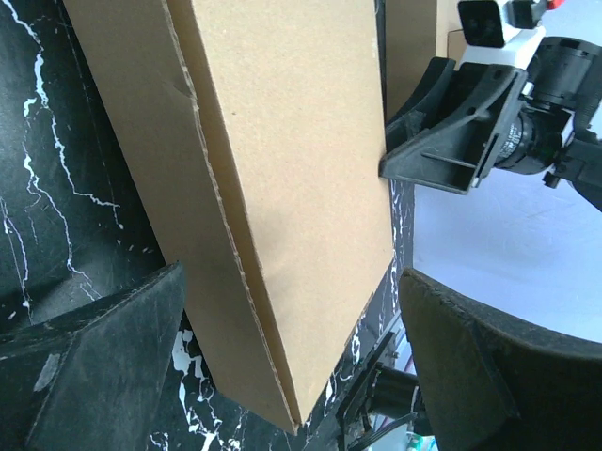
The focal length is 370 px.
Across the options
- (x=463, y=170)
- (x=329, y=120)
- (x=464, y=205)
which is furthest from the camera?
(x=464, y=205)

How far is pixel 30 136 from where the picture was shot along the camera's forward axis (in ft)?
0.436

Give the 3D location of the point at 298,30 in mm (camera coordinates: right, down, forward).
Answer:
(2, -88, 163)

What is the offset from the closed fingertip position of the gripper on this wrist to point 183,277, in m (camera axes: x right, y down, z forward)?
(-0.043, 0.001, 0.000)

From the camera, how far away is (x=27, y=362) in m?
0.062

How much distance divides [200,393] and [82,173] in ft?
0.477

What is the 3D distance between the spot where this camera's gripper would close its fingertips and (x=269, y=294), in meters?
0.017

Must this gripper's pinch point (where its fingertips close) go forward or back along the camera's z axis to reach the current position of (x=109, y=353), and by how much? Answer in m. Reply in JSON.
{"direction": "back", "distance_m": 0.060}

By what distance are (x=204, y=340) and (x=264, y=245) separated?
8.2cm

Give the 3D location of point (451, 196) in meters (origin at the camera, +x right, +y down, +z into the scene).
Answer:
(0.280, -0.055, 0.652)

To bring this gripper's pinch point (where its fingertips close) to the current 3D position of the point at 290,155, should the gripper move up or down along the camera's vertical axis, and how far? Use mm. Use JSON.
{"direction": "up", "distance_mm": 51}

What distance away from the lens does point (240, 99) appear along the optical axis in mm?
133

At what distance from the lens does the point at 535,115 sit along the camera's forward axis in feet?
1.085

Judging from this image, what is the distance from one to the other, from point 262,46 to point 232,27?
0.018 m

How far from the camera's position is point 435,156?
283mm

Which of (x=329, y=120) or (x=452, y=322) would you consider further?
(x=329, y=120)

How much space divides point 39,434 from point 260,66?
129 millimetres

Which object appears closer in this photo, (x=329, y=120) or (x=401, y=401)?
(x=329, y=120)

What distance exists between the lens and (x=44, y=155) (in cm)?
13.8

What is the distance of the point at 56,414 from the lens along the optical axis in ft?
0.229

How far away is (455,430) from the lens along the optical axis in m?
0.095

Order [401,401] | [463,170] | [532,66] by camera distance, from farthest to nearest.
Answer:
[401,401] → [532,66] → [463,170]

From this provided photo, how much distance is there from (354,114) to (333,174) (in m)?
0.045

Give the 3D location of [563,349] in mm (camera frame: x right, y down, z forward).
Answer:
(50, 22, 67)

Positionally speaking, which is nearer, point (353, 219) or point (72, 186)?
point (72, 186)

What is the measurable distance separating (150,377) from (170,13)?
0.113m

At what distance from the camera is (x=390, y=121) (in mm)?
312
